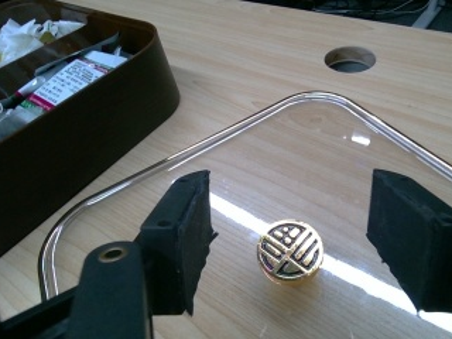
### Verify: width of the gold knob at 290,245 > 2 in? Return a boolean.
false

